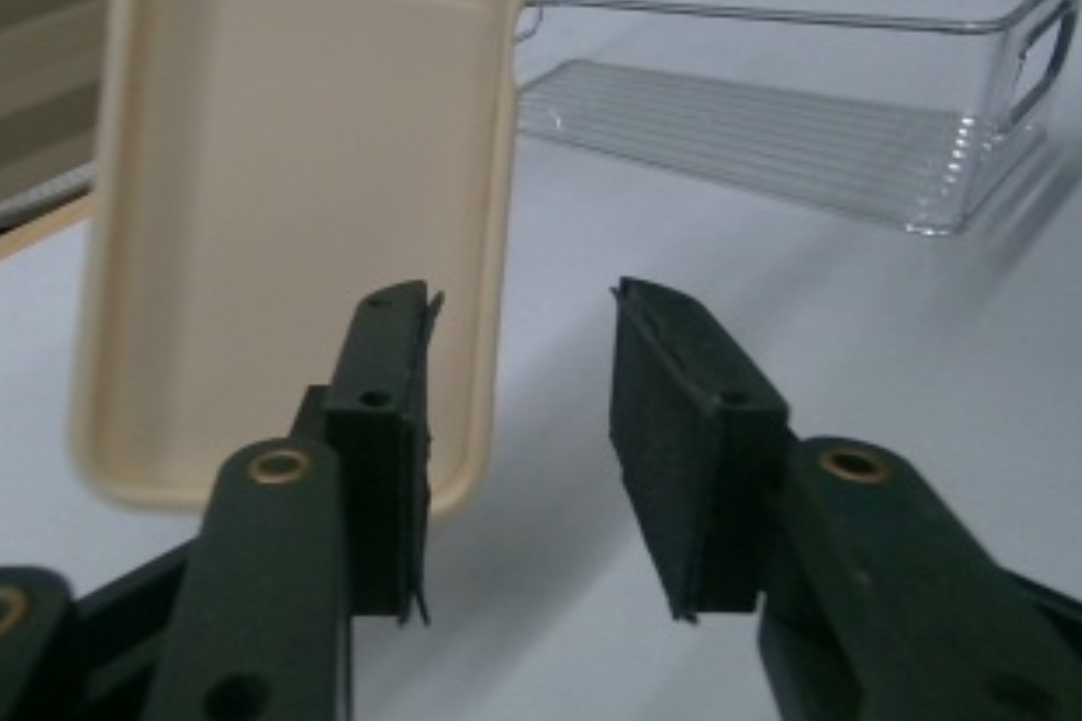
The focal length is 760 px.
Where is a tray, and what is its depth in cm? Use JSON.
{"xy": [306, 110], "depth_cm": 17.3}
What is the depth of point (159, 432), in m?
0.163
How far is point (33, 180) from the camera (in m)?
1.353
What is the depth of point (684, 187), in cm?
32.1
